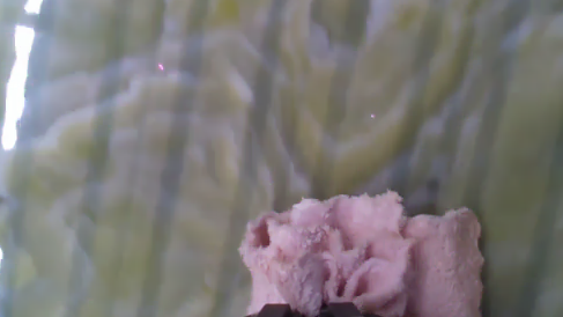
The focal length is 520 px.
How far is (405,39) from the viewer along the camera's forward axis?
0.257 metres

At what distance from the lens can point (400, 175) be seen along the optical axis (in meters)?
0.265

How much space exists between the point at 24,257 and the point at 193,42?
0.482ft

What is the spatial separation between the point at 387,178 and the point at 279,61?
81 mm

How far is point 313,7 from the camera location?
0.260m

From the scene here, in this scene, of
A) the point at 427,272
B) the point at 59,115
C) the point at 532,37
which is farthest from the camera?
the point at 59,115

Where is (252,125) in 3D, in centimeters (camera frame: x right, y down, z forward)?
(-1.5, -1.7, 27.0)

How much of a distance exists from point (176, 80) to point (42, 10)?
0.246ft

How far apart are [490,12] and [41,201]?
250 millimetres

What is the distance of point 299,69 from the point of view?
265 millimetres

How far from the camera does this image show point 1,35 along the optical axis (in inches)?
10.96

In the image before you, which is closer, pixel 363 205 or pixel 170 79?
pixel 363 205

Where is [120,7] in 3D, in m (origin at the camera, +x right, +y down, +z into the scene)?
(-0.080, -0.075, 0.270)

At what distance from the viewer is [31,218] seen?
0.288 meters

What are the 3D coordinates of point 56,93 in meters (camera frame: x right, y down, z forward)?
(-0.115, -0.033, 0.279)

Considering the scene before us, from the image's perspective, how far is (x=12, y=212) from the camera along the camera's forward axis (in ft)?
0.948

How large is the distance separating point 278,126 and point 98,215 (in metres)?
0.106

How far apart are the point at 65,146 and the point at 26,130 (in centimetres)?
2.2

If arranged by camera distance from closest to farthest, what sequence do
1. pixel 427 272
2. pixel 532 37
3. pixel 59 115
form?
pixel 427 272 → pixel 532 37 → pixel 59 115

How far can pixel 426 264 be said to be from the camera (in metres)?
0.205

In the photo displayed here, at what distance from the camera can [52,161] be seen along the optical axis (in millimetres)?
283

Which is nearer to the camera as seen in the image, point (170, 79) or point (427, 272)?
point (427, 272)

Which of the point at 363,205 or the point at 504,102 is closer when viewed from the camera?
the point at 363,205
